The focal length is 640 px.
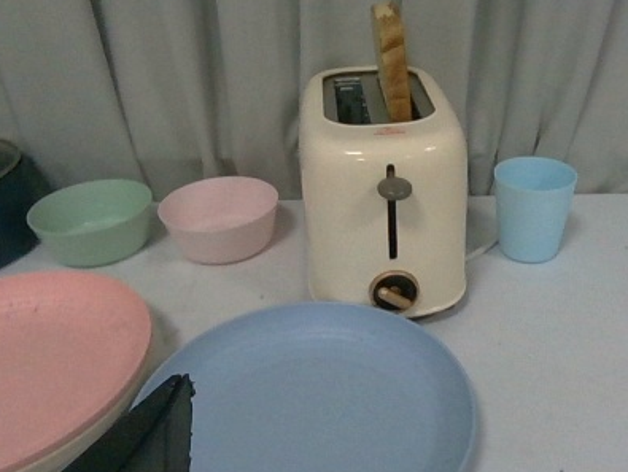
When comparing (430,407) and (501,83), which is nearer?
(430,407)

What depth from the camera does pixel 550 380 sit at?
453 mm

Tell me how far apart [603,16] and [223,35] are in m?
0.36

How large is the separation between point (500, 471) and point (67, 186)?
1.839ft

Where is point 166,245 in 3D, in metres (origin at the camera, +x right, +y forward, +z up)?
(-0.149, 0.664, -0.010)

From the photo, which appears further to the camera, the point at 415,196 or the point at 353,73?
the point at 353,73

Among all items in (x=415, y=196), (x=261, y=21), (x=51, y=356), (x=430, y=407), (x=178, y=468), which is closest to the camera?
(x=178, y=468)

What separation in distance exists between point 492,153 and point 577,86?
0.364 ft

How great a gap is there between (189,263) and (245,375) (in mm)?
186

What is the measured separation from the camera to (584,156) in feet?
2.18

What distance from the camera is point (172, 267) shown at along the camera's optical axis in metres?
0.62

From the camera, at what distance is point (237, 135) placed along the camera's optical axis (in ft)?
2.21

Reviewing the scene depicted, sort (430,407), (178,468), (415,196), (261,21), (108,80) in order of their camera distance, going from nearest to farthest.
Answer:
(178,468)
(430,407)
(415,196)
(261,21)
(108,80)

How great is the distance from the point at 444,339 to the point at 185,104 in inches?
14.13

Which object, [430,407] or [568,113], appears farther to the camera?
[568,113]

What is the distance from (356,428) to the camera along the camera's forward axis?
0.42 meters

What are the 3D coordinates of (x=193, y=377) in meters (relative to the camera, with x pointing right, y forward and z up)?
(-0.086, 0.466, -0.102)

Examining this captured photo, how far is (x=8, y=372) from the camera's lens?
50.5cm

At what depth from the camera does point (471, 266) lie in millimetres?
588

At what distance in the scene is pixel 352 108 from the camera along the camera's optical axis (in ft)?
1.74

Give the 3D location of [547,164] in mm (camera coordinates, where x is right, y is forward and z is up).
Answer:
(225, 590, 69)

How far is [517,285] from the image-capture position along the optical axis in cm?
55.8

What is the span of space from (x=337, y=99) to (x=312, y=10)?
9.9 cm
